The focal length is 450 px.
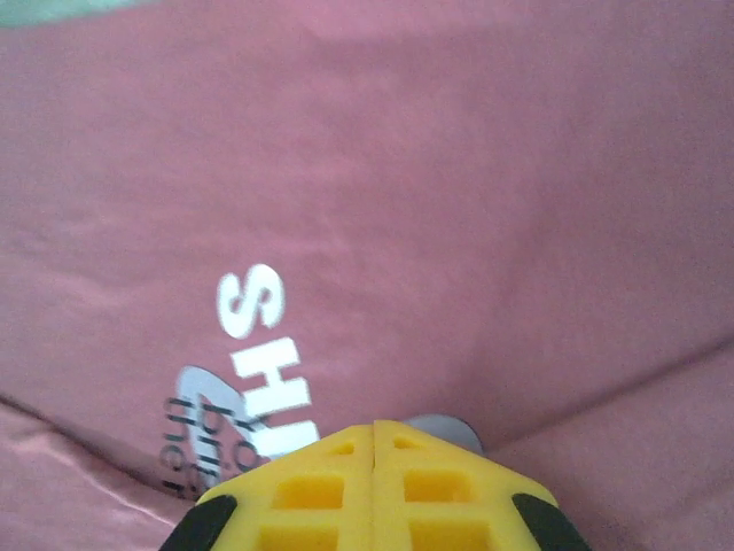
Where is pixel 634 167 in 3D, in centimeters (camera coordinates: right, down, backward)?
(8.0, -3.3, -13.4)

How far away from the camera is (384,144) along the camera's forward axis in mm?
167

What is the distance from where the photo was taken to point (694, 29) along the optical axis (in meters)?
0.128

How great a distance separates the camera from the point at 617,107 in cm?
13.6

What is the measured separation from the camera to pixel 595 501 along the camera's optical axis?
138mm

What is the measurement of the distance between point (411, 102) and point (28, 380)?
264mm

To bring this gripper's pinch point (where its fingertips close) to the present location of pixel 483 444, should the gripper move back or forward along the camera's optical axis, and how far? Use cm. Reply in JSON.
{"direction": "forward", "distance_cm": 5.8}

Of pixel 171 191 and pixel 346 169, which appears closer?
pixel 346 169

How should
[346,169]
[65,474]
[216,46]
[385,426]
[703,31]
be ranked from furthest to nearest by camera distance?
[65,474] → [216,46] → [346,169] → [703,31] → [385,426]

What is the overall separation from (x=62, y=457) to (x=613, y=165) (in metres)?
0.296

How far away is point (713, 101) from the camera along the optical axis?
126mm

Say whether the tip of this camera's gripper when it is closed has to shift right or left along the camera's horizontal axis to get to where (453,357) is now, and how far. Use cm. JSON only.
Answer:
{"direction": "right", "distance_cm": 2.9}

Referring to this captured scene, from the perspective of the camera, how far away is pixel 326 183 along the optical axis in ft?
0.580

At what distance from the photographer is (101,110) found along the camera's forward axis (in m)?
0.232

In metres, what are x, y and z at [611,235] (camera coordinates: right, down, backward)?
(0.074, -0.012, -0.136)

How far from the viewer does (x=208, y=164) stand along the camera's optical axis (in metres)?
0.202

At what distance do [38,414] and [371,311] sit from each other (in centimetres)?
21.8

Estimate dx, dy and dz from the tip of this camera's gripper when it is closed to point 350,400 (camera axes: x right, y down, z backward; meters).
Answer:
(-0.008, 0.012, -0.079)

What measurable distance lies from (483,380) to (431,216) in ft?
0.195

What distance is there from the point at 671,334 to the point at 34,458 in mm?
316

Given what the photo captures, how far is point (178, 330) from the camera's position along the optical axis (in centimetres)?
20.8

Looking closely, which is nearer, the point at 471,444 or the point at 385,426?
the point at 385,426

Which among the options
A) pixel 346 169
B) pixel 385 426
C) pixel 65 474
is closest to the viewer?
pixel 385 426

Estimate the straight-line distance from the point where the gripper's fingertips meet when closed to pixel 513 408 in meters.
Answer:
0.072

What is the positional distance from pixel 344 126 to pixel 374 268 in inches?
2.22

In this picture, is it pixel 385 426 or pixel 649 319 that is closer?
pixel 385 426

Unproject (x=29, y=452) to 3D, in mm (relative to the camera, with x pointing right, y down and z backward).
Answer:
(-195, 101, -255)
